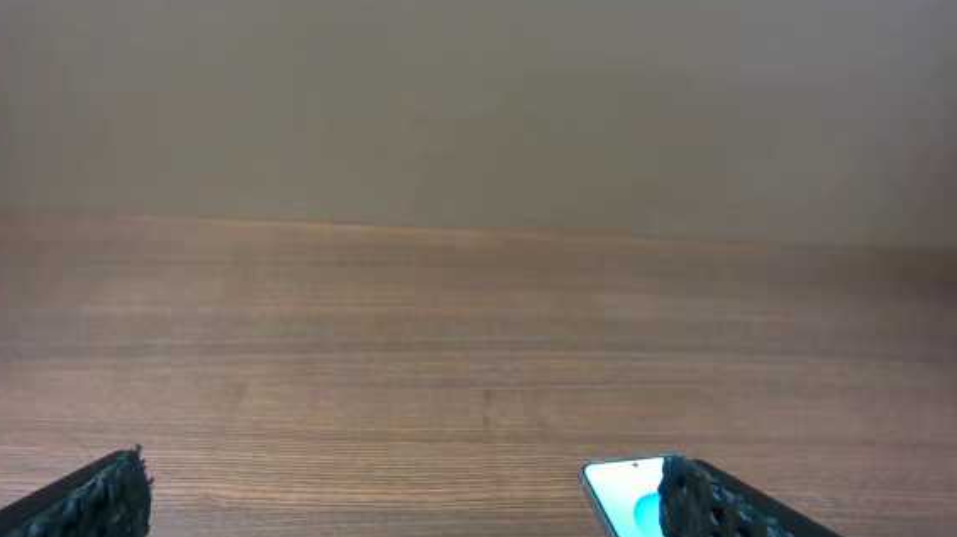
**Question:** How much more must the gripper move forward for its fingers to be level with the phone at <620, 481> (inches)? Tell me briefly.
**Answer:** Approx. 6 in.

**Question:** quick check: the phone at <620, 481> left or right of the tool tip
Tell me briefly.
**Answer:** Right, no doubt.

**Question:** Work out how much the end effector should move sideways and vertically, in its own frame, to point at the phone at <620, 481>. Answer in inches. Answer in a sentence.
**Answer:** You'd move 5 in right and 6 in down.

